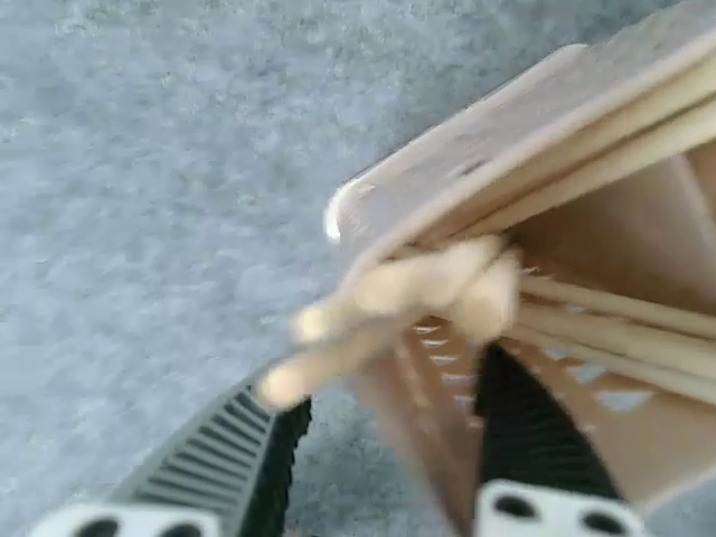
how far away is point <361, 518> from the camera in this shot
Answer in centimeters. Roughly is fine.
Answer:
26
Let me check the distance from point <157, 520> to point <78, 262>. Answer in centimeters. Roughly is fine.
Answer:
18
Estimate the camera's range to point <24, 393>. Answer in centimeters. Roughly is fine.
Answer:
24
Find the depth of point <157, 520>. Answer in centimeters. Roughly is fine.
Answer:
7
How far does the camera sit from point <578, 503>? Answer in centimeters. Roughly is fine.
Answer:
7
depth of point <78, 262>
Answer in centimeters. Roughly is fine.
Answer:
22
How far back from the lens is point <59, 79>? Answer in centimeters. Roughly is fine.
Answer:
20
